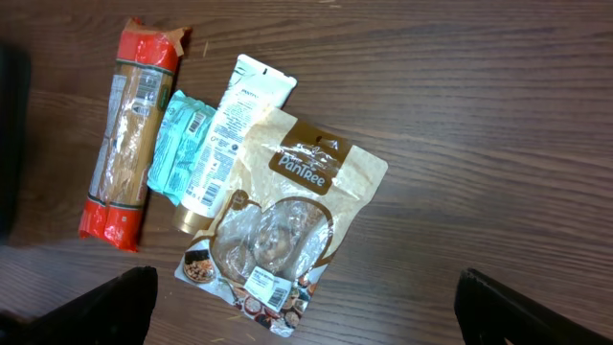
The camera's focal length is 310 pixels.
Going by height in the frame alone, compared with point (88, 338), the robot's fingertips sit higher.
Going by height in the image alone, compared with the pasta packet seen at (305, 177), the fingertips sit lower.
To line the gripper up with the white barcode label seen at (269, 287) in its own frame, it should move 3.8 centimetres left and 18.6 centimetres down.
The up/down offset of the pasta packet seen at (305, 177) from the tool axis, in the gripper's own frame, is 7.3 centimetres down.
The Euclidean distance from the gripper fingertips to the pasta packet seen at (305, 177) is 23.8 centimetres.
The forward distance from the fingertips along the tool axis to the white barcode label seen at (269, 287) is 18.3 centimetres.
